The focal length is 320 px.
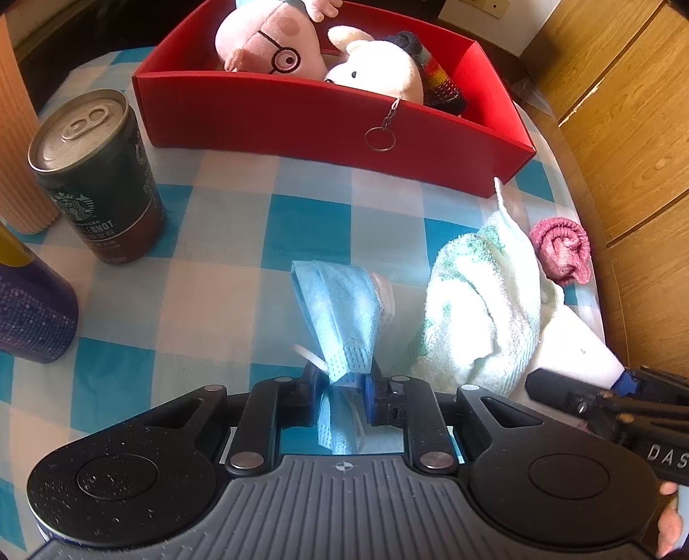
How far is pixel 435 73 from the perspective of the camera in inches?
8.36

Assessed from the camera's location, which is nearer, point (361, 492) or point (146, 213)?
point (361, 492)

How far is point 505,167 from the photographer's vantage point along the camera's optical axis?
0.705 feet

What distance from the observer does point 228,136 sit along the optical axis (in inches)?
7.79

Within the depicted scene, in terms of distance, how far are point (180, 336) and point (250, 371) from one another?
0.147ft

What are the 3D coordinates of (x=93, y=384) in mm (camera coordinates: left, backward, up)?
(145, -139, -54)

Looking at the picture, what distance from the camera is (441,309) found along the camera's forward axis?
165 mm

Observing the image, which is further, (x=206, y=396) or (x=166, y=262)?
(x=166, y=262)

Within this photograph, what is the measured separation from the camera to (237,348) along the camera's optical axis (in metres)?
0.171

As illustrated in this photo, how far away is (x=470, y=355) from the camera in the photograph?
15.1 cm

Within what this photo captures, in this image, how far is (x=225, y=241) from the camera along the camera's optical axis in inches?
7.45

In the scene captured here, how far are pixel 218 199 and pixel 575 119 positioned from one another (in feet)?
3.076

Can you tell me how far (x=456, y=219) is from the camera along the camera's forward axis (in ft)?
0.786

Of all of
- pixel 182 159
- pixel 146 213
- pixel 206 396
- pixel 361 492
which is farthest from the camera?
pixel 182 159

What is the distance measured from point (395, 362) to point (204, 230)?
144 millimetres

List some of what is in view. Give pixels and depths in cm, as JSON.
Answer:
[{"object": "blue face mask", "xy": [340, 310], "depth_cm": 13.3}, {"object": "red box", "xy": [276, 125], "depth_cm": 19.1}, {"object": "plush toys", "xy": [276, 56], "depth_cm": 18.2}]

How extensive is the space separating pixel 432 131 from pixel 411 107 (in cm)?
2.6

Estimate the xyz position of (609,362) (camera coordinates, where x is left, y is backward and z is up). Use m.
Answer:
(-0.165, -0.146, -0.044)
